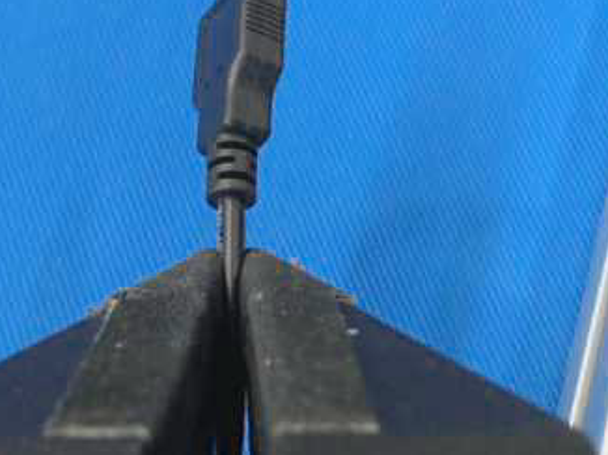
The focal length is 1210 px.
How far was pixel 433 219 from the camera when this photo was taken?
0.228m

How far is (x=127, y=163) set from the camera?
0.224m

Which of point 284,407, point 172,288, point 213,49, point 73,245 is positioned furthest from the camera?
point 73,245

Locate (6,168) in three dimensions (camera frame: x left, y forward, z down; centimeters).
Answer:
(5.5, 22.0, -1.1)

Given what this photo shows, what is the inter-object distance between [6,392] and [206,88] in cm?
8.6

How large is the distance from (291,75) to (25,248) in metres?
0.062

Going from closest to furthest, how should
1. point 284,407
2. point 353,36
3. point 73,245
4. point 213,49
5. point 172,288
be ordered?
1. point 284,407
2. point 172,288
3. point 213,49
4. point 73,245
5. point 353,36

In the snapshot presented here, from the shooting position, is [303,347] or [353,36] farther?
[353,36]

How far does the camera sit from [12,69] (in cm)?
22.8

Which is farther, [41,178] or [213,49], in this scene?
[41,178]

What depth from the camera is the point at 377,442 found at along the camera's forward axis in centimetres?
8.0

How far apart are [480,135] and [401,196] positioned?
21 mm

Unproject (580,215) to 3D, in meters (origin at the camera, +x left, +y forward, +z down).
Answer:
(-0.052, 0.232, -0.002)

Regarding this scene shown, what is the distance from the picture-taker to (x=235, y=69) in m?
0.165

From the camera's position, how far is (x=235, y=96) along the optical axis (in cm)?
16.4

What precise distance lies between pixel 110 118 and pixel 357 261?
2.10 inches

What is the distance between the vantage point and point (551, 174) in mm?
235

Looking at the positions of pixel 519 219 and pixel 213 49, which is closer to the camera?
pixel 213 49

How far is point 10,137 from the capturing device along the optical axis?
0.730 feet

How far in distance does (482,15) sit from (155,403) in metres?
0.172

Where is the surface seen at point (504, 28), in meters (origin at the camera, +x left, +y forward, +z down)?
(-0.040, 0.246, -0.040)

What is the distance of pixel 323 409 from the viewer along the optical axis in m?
0.089

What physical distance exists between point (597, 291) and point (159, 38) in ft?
0.312
